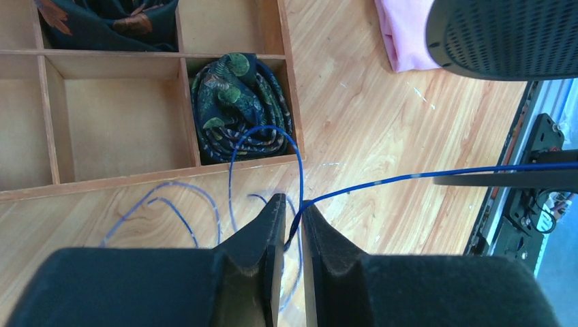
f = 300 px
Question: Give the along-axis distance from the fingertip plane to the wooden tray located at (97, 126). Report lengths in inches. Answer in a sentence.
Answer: The forward offset of the wooden tray located at (97, 126) from the gripper's fingertips along the tool axis is 3.4 in.

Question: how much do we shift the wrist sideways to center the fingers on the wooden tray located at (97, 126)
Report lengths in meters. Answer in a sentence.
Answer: I need to move sideways to line up with the wooden tray located at (97, 126), and the move is 0.155 m to the left.

